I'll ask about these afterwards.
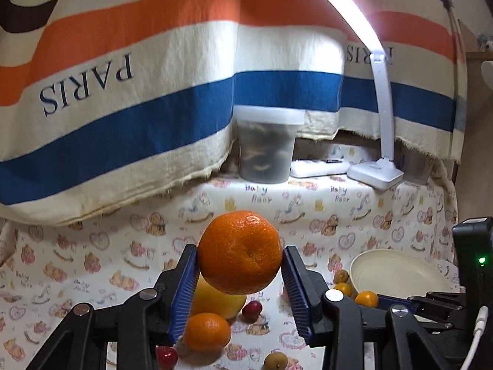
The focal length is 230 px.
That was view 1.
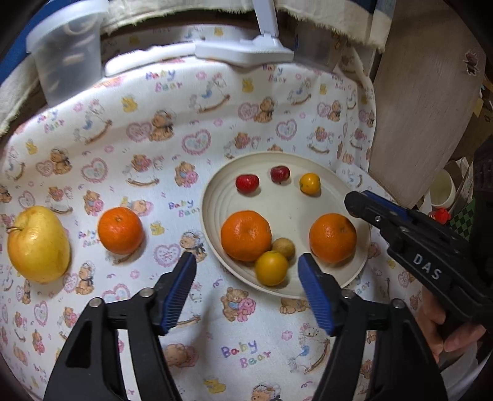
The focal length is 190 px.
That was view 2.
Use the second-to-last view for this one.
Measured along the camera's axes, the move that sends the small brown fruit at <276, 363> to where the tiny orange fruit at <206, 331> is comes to 0.069 metres to the left, 0.033 metres up and 0.016 metres forward.
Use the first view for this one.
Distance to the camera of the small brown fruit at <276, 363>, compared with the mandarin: farther.
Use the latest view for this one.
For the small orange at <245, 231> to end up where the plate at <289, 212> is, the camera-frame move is 0.053 metres to the right, 0.014 metres up and 0.062 metres forward.
